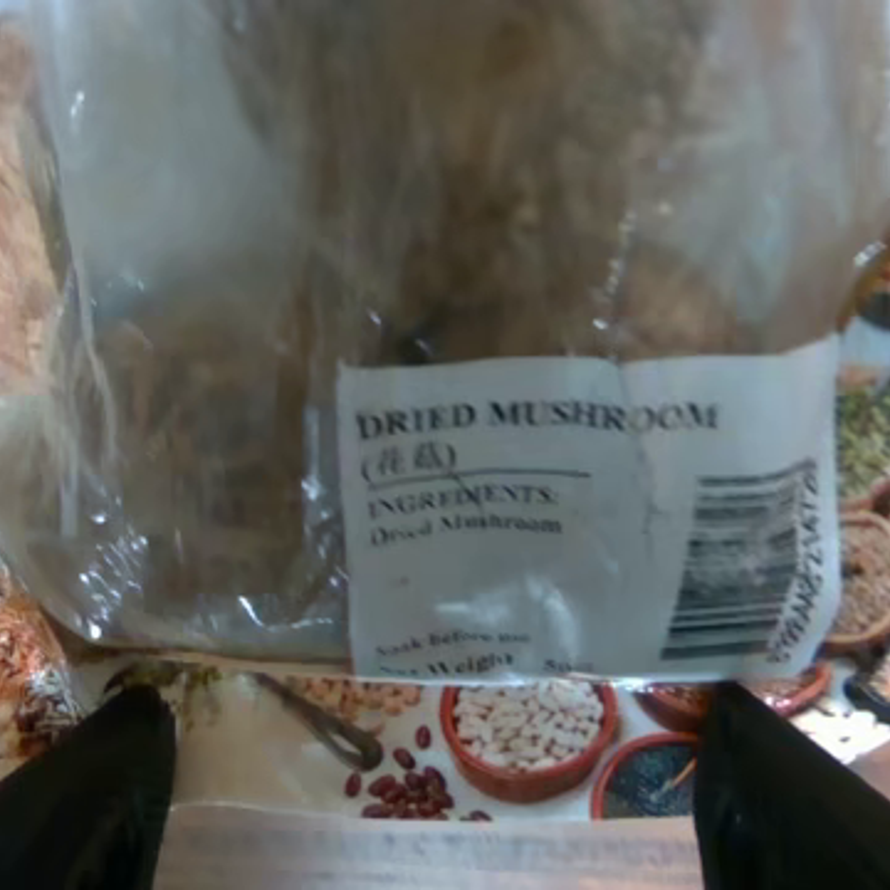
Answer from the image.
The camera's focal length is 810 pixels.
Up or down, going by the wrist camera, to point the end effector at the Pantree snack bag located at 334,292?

That's a move up.

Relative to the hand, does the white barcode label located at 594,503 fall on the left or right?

Should be right.

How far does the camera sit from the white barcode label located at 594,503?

The white barcode label located at 594,503 sits about 72 millimetres away.

